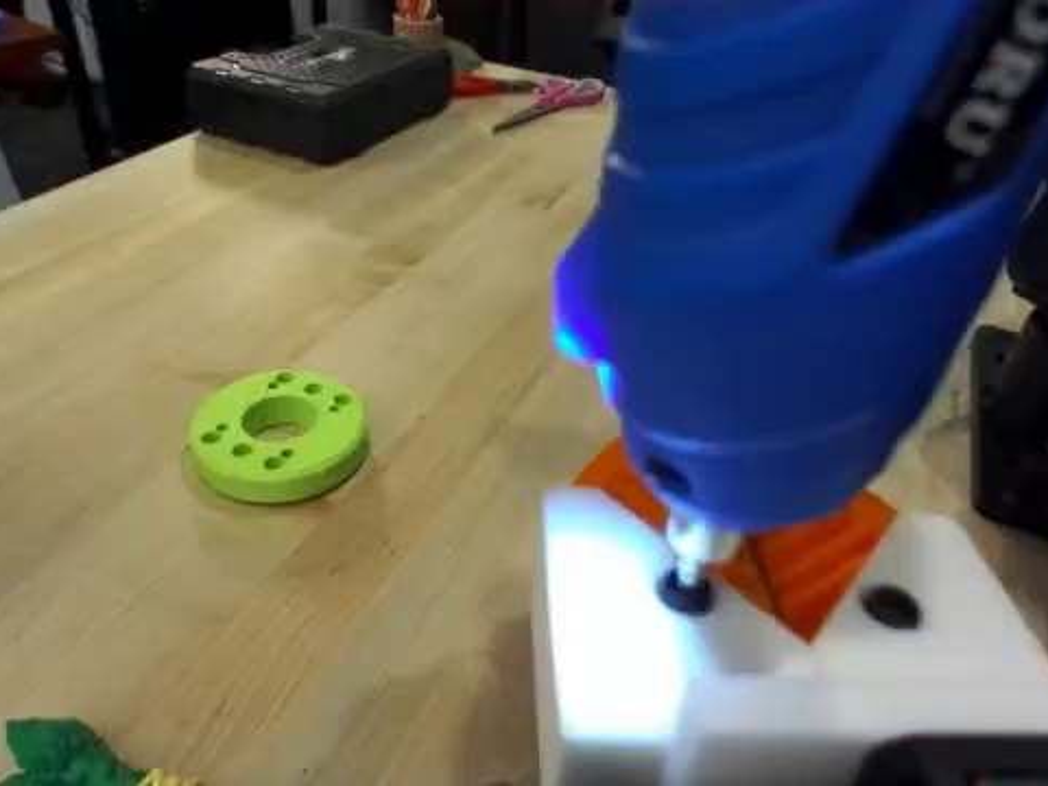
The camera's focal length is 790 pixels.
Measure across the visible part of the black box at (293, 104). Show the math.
True span: about 26.8 cm
Opposite edges: (201, 129), (452, 63)
Span in pixels = sqrt((452 - 201)^2 + (129 - 63)^2) = 260 px
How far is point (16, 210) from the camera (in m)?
0.616
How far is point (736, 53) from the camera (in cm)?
9.0
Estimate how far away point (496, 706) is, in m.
0.309
